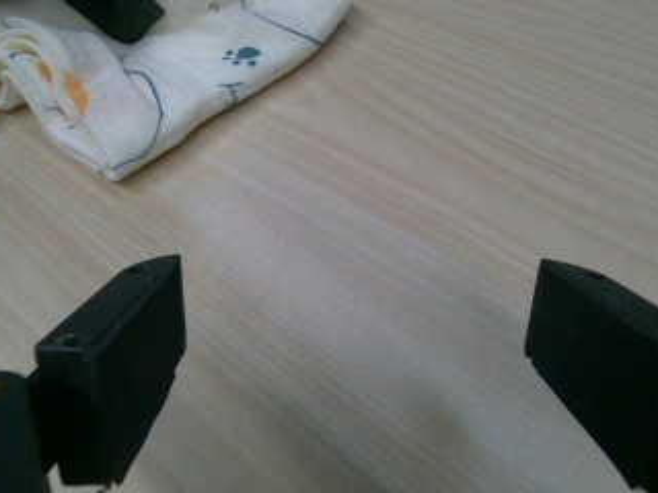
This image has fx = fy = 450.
From the viewpoint of this photo, the surface at 385,111 is 0.187 m away.
From the look of it, the surface at 595,163 is 0.178 m from the camera.
The real-world distance between the surface at 212,44 and the surface at 233,350 is approximately 0.124 m.
distance from the surface at 179,342 to the surface at 385,111 is roughly 0.134 m
The surface at 212,44 appears at a camera distance of 0.180 m.
